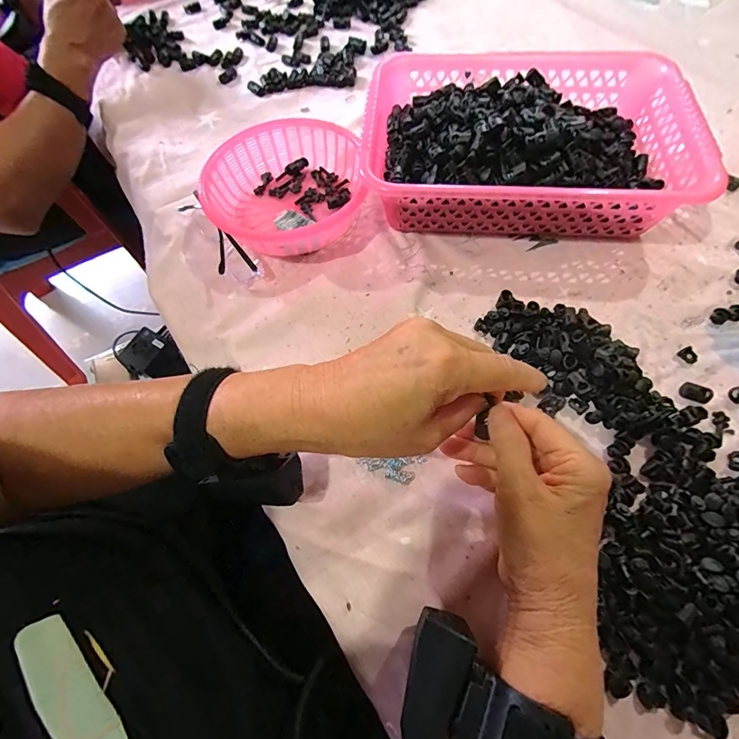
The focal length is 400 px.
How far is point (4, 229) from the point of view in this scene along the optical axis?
50.4 cm

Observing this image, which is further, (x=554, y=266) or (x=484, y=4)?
(x=484, y=4)

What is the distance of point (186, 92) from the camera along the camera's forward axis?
1.764 feet

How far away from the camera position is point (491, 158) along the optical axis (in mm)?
361

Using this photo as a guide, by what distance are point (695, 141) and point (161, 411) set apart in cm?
49.3

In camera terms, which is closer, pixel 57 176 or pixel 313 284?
pixel 313 284

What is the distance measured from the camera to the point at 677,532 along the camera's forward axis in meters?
0.279

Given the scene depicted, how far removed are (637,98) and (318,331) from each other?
1.380ft

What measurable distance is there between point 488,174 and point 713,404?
265 millimetres

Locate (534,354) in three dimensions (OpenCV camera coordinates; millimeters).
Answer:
(138, -13, 340)

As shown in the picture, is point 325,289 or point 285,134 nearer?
point 325,289

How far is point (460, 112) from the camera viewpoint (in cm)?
39.2

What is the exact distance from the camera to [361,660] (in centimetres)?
26.8

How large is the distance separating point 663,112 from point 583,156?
0.124m

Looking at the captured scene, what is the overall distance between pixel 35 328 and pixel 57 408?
70.3 cm

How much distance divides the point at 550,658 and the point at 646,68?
1.763 feet

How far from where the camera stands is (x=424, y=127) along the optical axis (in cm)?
39.5

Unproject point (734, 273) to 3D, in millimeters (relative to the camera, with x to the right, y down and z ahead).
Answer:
(340, -90, 379)

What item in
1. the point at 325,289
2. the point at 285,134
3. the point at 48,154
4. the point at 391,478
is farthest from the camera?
the point at 48,154

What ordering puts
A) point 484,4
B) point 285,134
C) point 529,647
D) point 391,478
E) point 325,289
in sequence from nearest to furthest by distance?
point 529,647, point 391,478, point 325,289, point 285,134, point 484,4

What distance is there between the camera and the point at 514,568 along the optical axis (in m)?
0.228

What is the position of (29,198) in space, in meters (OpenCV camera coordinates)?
(-0.427, -0.214, 0.496)

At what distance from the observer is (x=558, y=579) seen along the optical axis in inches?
8.51
